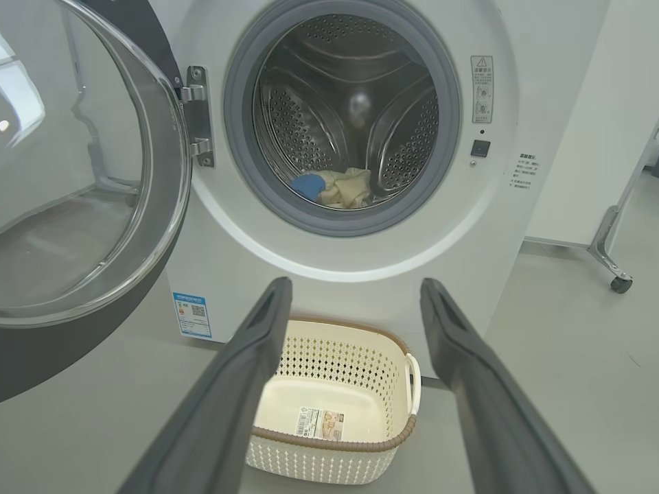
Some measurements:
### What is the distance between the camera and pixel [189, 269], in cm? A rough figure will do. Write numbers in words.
sixty-two centimetres

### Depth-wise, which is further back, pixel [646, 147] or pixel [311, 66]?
pixel [646, 147]

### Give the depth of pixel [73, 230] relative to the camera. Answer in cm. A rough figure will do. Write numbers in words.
thirty-five centimetres

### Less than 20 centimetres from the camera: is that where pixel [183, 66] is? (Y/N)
N

